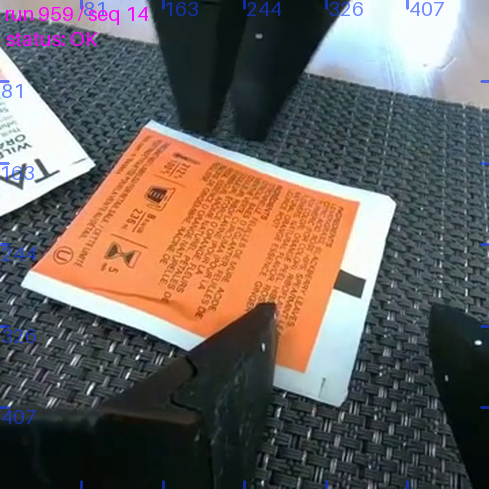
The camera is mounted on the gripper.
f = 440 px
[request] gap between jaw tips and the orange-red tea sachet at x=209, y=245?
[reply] Distance is 4.8 centimeters.
